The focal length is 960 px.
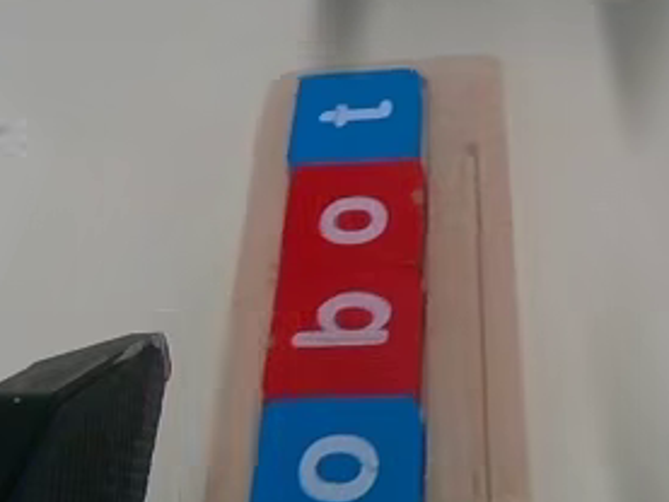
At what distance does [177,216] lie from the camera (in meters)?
0.219

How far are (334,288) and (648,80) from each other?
102 mm

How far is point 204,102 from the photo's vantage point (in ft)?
0.788

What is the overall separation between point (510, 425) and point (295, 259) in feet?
0.171

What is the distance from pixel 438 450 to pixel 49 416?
0.107 metres

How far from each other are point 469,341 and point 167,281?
0.067 m

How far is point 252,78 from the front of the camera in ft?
0.794

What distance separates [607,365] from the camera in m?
0.183

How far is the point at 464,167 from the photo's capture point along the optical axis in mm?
214

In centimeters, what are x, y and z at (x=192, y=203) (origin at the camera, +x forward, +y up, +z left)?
(22.0, 1.0, 3.2)

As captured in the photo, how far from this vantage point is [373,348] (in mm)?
172

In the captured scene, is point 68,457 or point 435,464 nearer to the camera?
point 68,457

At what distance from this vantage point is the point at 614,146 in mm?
217

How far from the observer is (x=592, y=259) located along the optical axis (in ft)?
0.651

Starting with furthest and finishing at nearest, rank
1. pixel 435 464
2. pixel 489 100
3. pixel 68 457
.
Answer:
pixel 489 100 → pixel 435 464 → pixel 68 457

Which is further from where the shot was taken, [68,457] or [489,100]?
[489,100]

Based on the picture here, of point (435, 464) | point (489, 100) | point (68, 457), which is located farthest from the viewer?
point (489, 100)

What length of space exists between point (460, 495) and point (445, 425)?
14 millimetres

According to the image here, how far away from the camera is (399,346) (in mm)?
172

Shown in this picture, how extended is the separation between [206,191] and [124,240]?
2.1cm

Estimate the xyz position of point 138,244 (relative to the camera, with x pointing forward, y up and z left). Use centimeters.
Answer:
(21.6, 0.1, 4.3)

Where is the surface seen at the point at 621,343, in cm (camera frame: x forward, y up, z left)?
(18.5, -1.9, -5.7)

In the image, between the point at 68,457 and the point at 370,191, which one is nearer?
the point at 68,457
